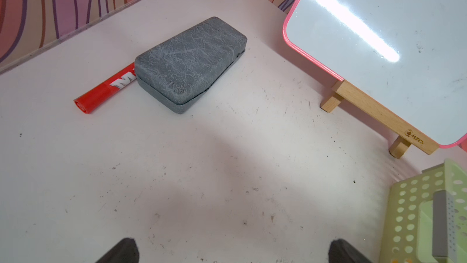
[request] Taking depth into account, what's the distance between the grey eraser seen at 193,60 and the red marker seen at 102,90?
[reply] I'd say 10.2 centimeters.
